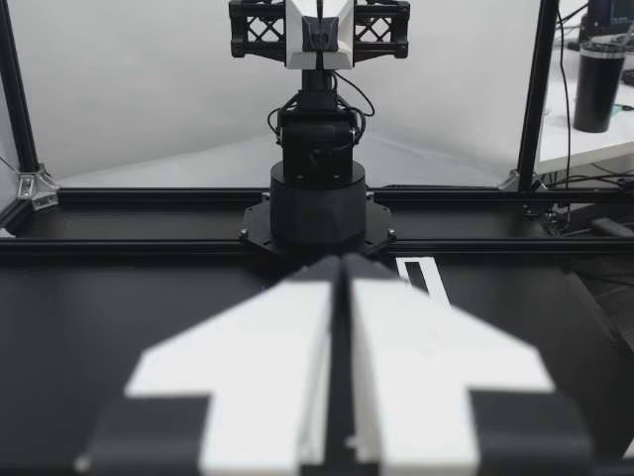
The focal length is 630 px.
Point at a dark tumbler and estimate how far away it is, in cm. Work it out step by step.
Pixel: (601, 63)
Edge pixels: (596, 132), (603, 44)
Apparent size = √((603 − 596)² + (132 − 44)²) = 88 px
Physical size ≈ 16.5 cm
Distance = focal length × physical size ÷ apparent size = 630 × 16.5 ÷ 88 = 118.1 cm
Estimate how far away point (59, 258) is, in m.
0.747
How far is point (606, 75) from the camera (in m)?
1.152
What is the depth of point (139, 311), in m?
0.647
